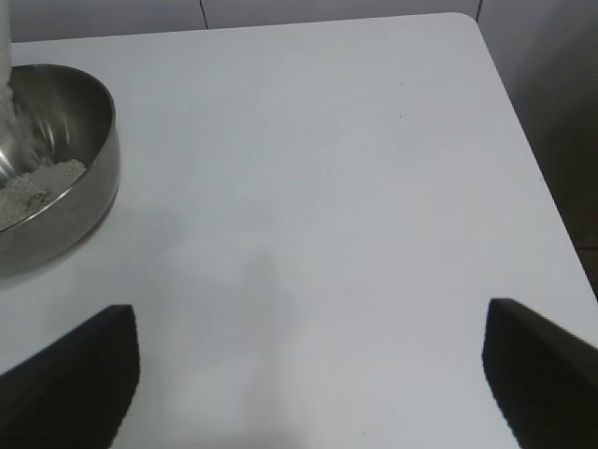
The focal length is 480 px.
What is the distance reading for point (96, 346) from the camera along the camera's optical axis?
100mm

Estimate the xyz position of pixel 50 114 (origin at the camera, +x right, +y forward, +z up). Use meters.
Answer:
(-0.229, 0.441, 0.091)

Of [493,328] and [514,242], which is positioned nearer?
[493,328]

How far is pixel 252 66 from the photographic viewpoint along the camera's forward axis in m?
0.54

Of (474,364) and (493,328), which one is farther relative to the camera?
(474,364)

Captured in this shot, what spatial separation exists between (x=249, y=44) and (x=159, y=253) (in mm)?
297

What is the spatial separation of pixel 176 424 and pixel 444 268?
0.702 feet

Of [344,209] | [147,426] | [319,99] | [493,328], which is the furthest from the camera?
[319,99]

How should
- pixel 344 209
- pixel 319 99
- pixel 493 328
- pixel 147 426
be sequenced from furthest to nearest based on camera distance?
pixel 319 99 → pixel 344 209 → pixel 147 426 → pixel 493 328

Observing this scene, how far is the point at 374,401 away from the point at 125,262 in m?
0.21

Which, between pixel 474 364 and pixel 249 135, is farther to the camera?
pixel 249 135

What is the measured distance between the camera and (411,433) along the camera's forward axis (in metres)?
0.29

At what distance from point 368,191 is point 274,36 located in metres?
0.26

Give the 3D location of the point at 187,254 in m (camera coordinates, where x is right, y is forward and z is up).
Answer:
(-0.091, 0.380, -0.032)

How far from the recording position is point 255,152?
449 millimetres

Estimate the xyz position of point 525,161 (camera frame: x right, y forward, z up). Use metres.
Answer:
(0.196, 0.423, 0.046)

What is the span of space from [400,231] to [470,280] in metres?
0.06

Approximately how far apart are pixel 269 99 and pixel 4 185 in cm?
26.5

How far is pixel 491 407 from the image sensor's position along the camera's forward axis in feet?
0.98

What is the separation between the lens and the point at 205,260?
376 mm

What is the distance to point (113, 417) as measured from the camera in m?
0.11

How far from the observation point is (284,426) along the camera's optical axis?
299 millimetres

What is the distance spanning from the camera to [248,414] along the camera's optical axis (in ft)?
0.99
